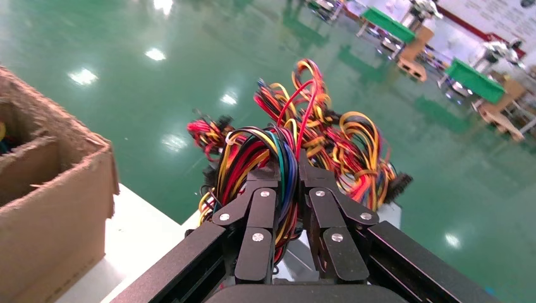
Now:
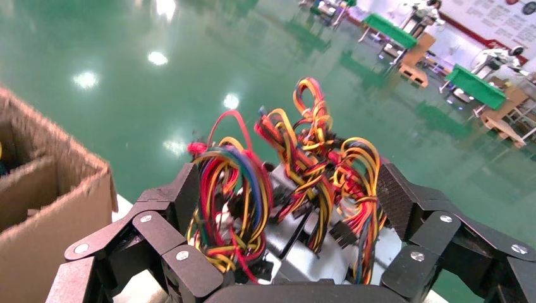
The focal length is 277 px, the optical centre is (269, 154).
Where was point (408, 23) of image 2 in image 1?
[406, 17]
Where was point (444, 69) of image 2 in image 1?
[443, 63]
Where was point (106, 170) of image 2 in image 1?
[108, 148]
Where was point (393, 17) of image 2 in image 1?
[391, 12]
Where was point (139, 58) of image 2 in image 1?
[137, 53]
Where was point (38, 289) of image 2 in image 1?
[43, 265]
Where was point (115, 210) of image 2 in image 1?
[116, 191]
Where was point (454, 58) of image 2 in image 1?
[453, 52]
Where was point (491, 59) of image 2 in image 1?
[489, 52]
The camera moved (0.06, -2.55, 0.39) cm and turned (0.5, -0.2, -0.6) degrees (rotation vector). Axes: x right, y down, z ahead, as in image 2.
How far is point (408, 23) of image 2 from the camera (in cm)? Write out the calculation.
Match in image 1: (406, 17)
Lens distortion: small
With the camera's turn undone = (406, 17) rotated by (-0.5, 0.2, 0.6) degrees = (408, 21)
Shift in y = 21 - 23 = -2 px, too small to triangulate
Depth ≈ 525.9 cm
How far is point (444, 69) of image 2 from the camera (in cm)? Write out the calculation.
Match in image 1: (443, 63)
Lens distortion: small
With the camera's turn undone = (443, 63) rotated by (-0.5, 0.2, 0.6) degrees = (445, 67)
Shift in y = 67 - 69 = -2 px, too small to triangulate
Depth ≈ 572.6 cm
